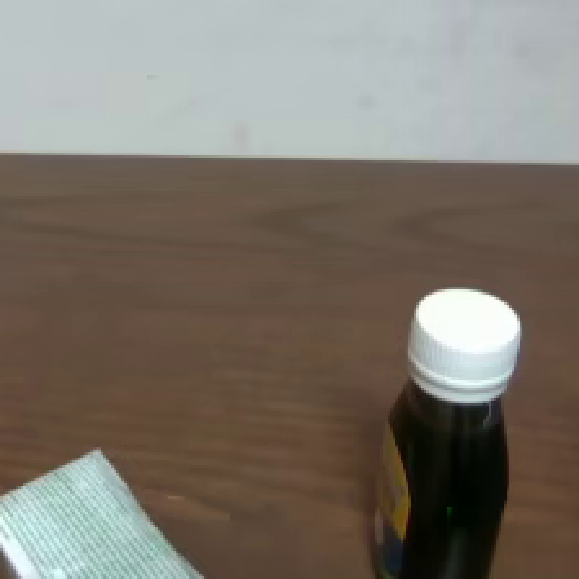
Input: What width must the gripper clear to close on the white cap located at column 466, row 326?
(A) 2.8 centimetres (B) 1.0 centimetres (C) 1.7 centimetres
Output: A
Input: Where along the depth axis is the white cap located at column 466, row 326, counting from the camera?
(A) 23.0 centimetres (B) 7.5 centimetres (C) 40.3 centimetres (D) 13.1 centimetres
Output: A
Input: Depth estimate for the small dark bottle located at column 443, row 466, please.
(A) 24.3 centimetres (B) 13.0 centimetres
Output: A
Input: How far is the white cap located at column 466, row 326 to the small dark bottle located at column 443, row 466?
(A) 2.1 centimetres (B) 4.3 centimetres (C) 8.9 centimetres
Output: B
